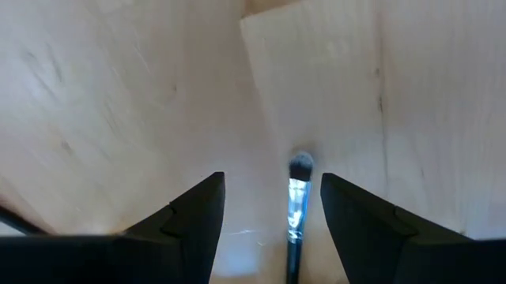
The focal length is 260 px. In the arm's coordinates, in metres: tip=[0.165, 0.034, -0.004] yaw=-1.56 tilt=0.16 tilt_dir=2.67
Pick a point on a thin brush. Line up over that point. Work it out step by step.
Thin brush: pixel (296, 207)
Where the gripper would land: (276, 167)
Offset right in the image ≈ 0.011 m
Offset up in the image ≈ -0.022 m
Image right, in the arm's axes = (cos(yaw), sin(yaw)) = (cos(-1.56), sin(-1.56)) = (0.011, -1.000)
Image up, in the arm's axes = (-sin(yaw), cos(yaw)) = (1.000, 0.011)
Move = offset right · image right + offset up · image up = 0.011 · (0.011, -1.000) + (-0.022) · (1.000, 0.011) = (-0.022, -0.011) m
New position = tip + move = (0.165, 0.034) + (-0.022, -0.011) = (0.143, 0.023) m
Length of the move = √((-0.022)² + (-0.011)²) = 0.025 m
Lined up before the move (within 0.02 m)? 0.025 ≥ 0.02, so no
